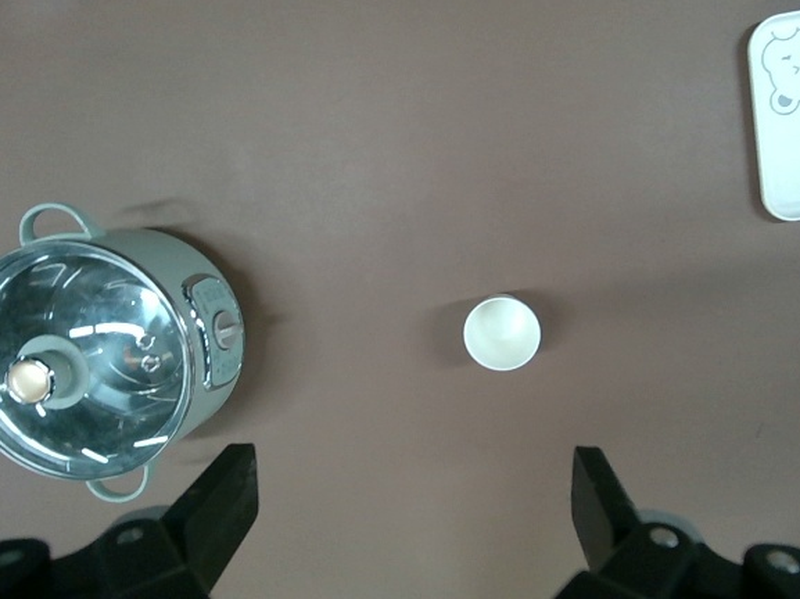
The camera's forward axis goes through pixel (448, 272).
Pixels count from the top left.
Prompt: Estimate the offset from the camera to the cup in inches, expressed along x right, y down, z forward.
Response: (2.1, 2.5, 21.6)

